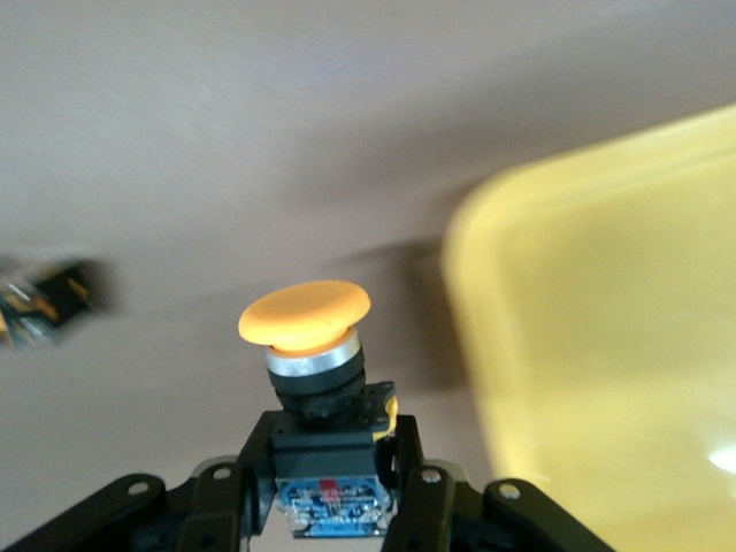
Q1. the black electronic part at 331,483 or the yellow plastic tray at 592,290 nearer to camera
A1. The black electronic part.

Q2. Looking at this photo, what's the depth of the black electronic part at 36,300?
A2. 18.1 cm.

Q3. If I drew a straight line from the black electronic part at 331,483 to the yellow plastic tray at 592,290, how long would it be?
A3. 15.2 cm.

